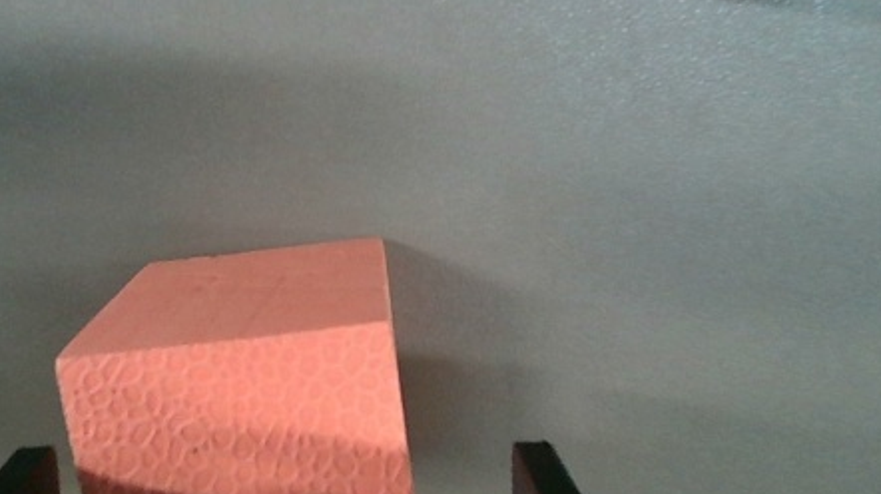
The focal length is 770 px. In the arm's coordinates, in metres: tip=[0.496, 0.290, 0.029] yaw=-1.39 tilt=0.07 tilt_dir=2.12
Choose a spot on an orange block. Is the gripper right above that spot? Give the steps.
Orange block: at (248, 469)
Where the gripper would land: (289, 454)
Gap right in the picture: about -0.002 m
Gap up in the picture: about 0.015 m
Picture right, in the arm's axes = (cos(yaw), sin(yaw)) = (cos(-1.39), sin(-1.39)) = (0.180, -0.984)
Picture up, in the arm's axes = (-sin(yaw), cos(yaw)) = (0.984, 0.180)
Move = gap right * picture right + gap up * picture up = -0.002 * (0.180, -0.984) + 0.015 * (0.984, 0.180) = (0.014, 0.005) m
Goal = tip + move = (0.496, 0.290) + (0.014, 0.005) = (0.510, 0.295) m
Distance to move = sqrt(0.014^2 + 0.005^2) = 0.015 m
Lined up (within 0.02 m)? 0.015 < 0.02, so yes
